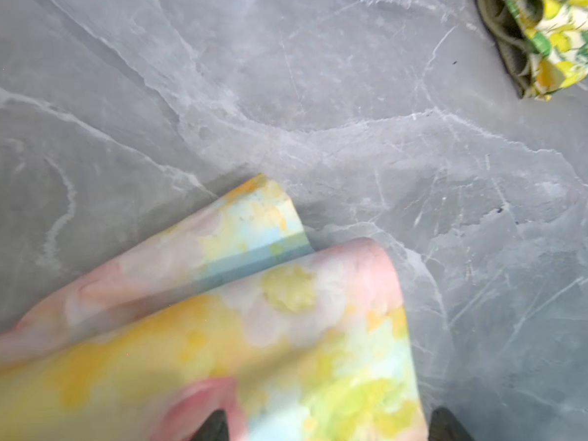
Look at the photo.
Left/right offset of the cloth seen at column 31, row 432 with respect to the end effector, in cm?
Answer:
left 9.3
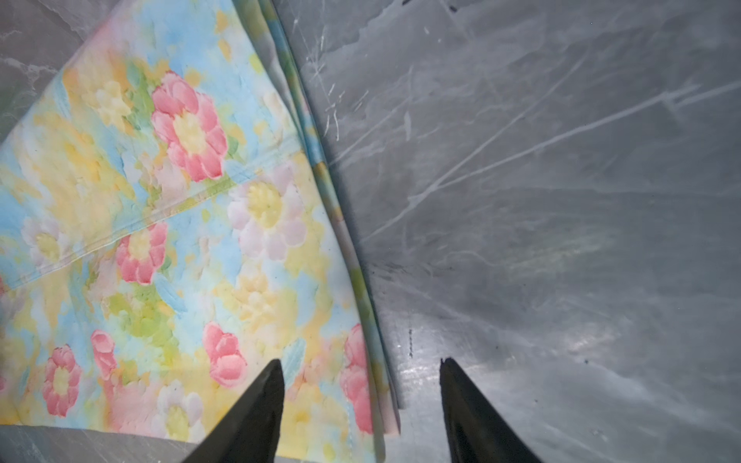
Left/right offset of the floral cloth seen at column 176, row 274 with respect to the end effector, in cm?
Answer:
left 11.8
